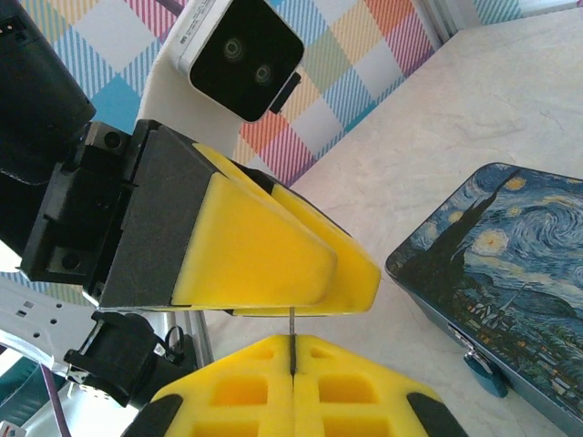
> Compare the point at (x=307, y=132) with the point at (x=554, y=116): which one is closer to the camera?
[A] the point at (x=554, y=116)
[B] the point at (x=307, y=132)
[A]
> Compute the depth of the point at (x=148, y=235) in camera coordinates.
[A] 20.5cm
[B] 7.2cm
[C] 10.2cm
[D] 14.5cm
[C]
> How much distance lies between the point at (x=148, y=235) and the point at (x=466, y=231), point to point?
[A] 23.5cm
[B] 51.9cm
[C] 35.0cm
[D] 15.9cm
[A]
> Say which is nearer to the lens: the point at (x=69, y=398) or the point at (x=188, y=202).
[A] the point at (x=69, y=398)
[B] the point at (x=188, y=202)
[B]
> For this image, determine the depth of the point at (x=466, y=231).
[A] 26.3cm
[B] 12.7cm
[C] 54.2cm
[D] 112.0cm
[A]
> What is the distance between the camera and the point at (x=326, y=91)?
[A] 214.7cm
[B] 71.8cm
[C] 41.5cm
[D] 124.2cm
[B]
